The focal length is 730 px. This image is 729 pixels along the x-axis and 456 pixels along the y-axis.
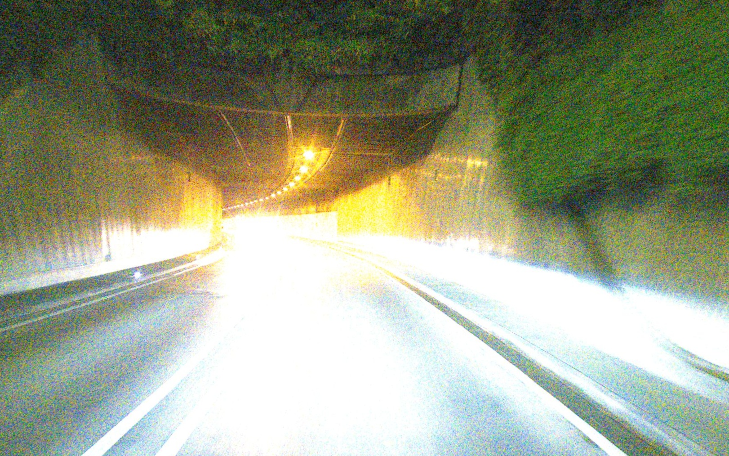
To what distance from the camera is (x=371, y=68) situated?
21935 millimetres

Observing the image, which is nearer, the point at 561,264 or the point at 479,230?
the point at 561,264

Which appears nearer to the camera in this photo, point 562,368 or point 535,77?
point 562,368

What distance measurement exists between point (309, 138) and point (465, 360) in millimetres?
21550

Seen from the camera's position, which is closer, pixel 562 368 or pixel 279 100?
pixel 562 368

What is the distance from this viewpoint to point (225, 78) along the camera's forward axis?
2221 cm

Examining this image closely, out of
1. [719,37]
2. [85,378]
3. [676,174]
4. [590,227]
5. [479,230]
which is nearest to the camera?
[719,37]

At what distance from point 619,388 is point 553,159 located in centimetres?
365

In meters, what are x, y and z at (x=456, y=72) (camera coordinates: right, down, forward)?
(2.51, -4.05, 19.79)

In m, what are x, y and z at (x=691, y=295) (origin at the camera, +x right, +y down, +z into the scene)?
(3.15, 0.61, 6.94)

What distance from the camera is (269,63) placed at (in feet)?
73.3

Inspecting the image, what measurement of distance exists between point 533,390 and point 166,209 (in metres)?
22.8

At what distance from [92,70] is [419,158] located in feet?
42.0

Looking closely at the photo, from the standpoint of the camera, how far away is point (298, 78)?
2257cm

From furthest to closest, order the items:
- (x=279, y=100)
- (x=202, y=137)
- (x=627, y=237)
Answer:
1. (x=202, y=137)
2. (x=279, y=100)
3. (x=627, y=237)

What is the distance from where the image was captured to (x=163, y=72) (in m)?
20.5

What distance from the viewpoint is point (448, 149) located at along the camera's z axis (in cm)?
2143

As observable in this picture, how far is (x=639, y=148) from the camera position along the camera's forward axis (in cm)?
712

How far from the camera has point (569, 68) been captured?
1027 centimetres

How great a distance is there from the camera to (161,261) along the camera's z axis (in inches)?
1069

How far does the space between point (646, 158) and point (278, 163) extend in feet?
108

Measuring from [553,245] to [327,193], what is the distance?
188ft

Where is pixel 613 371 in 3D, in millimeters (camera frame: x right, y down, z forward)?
(2583, 1412, 7483)
